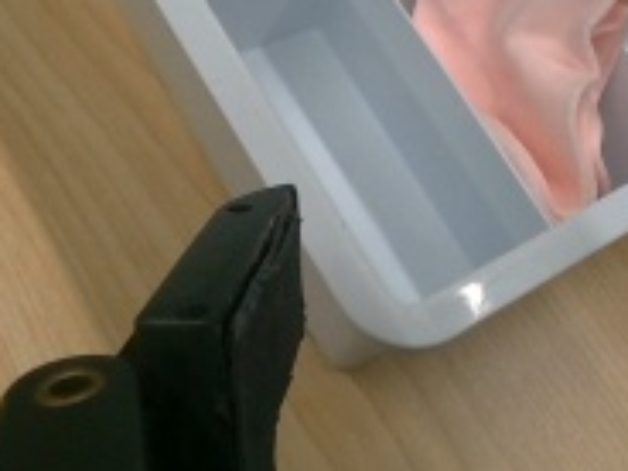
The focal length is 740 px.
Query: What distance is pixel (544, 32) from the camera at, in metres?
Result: Around 0.207 m
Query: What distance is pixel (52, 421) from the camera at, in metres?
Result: Around 0.065 m
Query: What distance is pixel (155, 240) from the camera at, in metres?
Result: Around 0.230 m
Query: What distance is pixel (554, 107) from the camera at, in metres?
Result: Around 0.198 m
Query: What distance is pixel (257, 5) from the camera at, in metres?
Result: Around 0.234 m
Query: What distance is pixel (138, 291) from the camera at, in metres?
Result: Around 0.224 m
